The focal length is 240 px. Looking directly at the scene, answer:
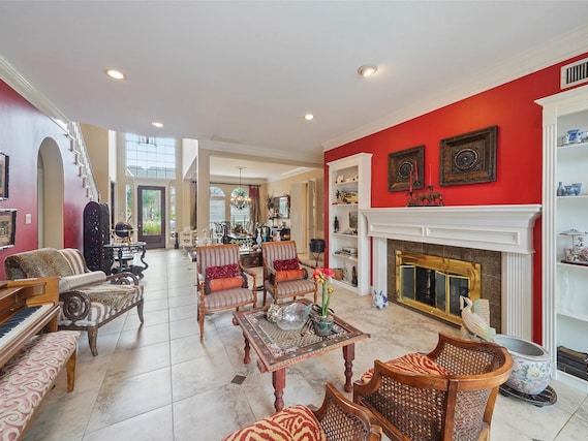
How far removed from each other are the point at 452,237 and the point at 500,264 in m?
0.50

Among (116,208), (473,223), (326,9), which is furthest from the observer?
(116,208)

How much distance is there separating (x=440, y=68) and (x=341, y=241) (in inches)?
120

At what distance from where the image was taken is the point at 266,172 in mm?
8997

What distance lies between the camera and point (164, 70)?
2.43m

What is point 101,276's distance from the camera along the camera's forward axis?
3.02 meters

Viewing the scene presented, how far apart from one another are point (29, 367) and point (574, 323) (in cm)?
390

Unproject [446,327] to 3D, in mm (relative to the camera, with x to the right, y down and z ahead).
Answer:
(1821, 1278, 2870)

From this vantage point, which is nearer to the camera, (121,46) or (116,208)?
(121,46)

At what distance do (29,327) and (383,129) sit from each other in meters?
4.21

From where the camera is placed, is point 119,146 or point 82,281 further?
point 119,146

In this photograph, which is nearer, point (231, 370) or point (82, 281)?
point (231, 370)

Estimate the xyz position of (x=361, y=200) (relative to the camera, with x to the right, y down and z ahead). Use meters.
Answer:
(1.08, -0.31, 3.89)

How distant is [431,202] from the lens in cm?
301

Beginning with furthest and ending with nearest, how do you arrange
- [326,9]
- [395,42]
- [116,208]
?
[116,208] → [395,42] → [326,9]

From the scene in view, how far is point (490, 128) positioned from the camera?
2450 mm

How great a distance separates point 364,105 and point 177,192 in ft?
25.1

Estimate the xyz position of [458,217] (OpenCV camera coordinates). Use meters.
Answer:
(1.80, -0.03, 2.63)

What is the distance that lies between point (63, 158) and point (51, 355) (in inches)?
140

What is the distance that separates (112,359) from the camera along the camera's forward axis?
226 cm

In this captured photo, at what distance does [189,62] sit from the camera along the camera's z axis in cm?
229

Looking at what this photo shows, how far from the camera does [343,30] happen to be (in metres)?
1.88

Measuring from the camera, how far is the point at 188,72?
246 cm
